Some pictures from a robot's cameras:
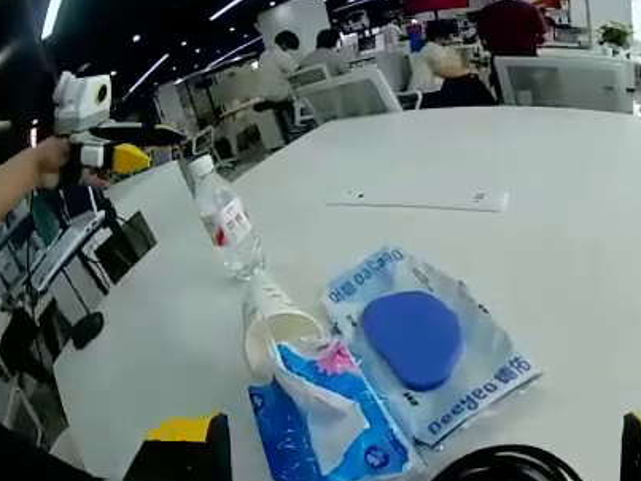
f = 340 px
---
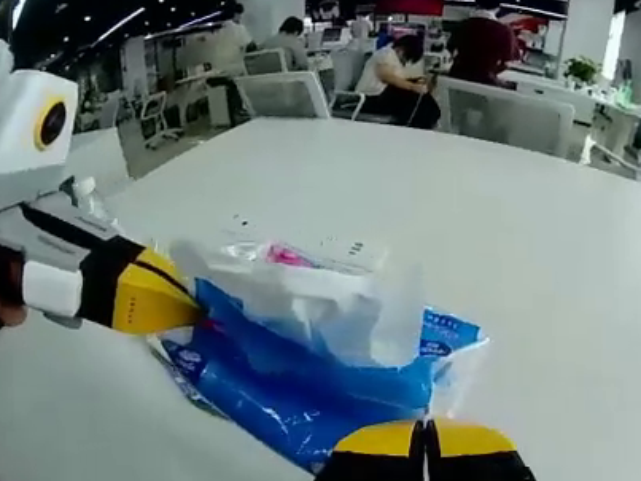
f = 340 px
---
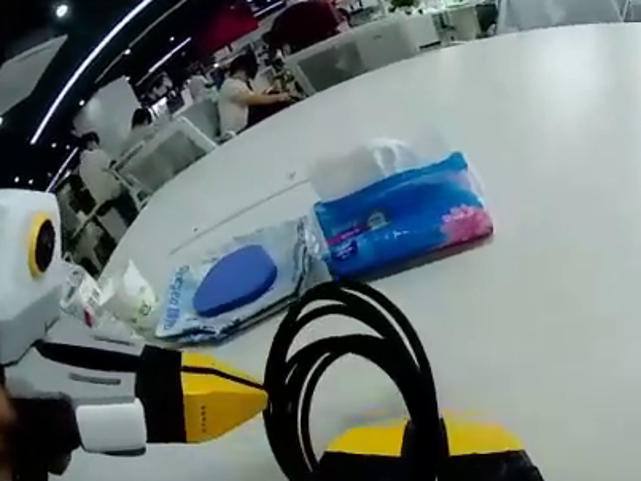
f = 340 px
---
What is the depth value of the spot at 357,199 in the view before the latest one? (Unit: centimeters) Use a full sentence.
Looking through the camera, the spot at 357,199 in the view before the latest one is about 58.8 cm away.

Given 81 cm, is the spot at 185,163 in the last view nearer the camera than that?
nope

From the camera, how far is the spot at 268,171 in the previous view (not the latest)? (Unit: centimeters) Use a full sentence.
The estimated depth of the spot at 268,171 in the previous view (not the latest) from the camera is 74.6 cm.

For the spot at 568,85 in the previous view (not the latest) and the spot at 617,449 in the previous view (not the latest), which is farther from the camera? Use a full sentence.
When the spot at 568,85 in the previous view (not the latest) and the spot at 617,449 in the previous view (not the latest) are compared by camera distance, the farther is the spot at 568,85 in the previous view (not the latest).

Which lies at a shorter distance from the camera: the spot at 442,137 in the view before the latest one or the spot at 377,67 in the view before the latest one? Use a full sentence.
In the depth comparison of the spot at 442,137 in the view before the latest one and the spot at 377,67 in the view before the latest one, the closer one is the spot at 442,137 in the view before the latest one.

